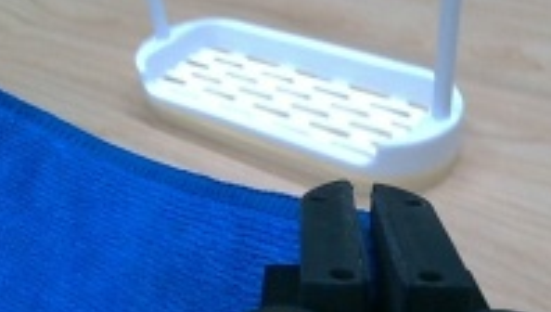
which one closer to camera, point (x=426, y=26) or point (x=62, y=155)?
point (x=62, y=155)

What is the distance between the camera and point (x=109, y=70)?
36cm

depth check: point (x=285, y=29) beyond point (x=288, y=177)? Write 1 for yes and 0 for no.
1

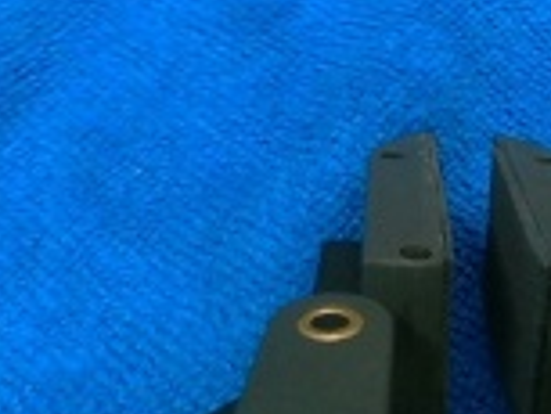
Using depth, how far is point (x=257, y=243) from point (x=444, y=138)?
3cm

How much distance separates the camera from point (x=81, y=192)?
11cm

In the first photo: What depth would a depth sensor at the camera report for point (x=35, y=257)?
17cm

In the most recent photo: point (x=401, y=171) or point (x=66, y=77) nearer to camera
point (x=401, y=171)

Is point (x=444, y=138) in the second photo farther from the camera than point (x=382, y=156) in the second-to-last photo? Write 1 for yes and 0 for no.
0

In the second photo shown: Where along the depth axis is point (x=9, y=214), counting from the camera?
11cm

